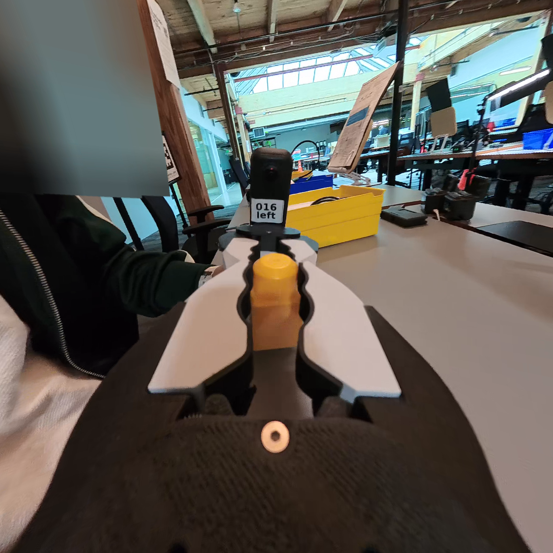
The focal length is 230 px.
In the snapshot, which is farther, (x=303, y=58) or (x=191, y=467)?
(x=303, y=58)

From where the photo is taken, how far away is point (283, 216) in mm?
281

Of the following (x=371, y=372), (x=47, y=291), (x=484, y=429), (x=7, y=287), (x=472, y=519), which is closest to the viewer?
(x=472, y=519)

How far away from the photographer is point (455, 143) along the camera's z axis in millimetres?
2400

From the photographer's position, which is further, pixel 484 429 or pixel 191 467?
pixel 484 429

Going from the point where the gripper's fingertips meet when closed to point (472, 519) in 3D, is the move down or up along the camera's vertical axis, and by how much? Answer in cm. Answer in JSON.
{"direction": "down", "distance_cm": 4.9}

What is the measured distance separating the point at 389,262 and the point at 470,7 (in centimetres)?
779.8

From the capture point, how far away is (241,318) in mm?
89

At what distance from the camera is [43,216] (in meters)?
0.277

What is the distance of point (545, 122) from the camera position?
7.490ft

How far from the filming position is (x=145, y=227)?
4280mm

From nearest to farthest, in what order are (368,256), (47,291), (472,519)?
(472,519) < (47,291) < (368,256)

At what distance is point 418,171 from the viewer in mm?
4168

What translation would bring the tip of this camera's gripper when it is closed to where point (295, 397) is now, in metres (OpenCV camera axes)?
(0.019, 0.120, 0.072)

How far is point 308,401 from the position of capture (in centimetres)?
21.2

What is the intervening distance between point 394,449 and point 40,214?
0.389 m

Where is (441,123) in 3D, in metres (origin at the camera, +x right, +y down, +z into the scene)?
(1.565, -1.458, 2.206)

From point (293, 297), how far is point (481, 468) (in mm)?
98

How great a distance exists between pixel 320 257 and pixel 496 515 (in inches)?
18.28

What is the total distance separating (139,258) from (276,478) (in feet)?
1.251

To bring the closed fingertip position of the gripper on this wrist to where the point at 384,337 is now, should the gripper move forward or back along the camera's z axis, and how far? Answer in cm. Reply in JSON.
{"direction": "back", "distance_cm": 6.5}

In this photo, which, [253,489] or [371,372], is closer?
[253,489]

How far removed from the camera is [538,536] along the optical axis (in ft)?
0.405

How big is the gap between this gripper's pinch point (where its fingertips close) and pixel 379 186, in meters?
1.222

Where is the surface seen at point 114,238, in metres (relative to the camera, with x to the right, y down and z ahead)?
(-0.247, -0.058, 0.355)

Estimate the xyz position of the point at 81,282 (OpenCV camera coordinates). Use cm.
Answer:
(-25.3, 0.7, 30.1)

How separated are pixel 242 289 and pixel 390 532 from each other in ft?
0.268
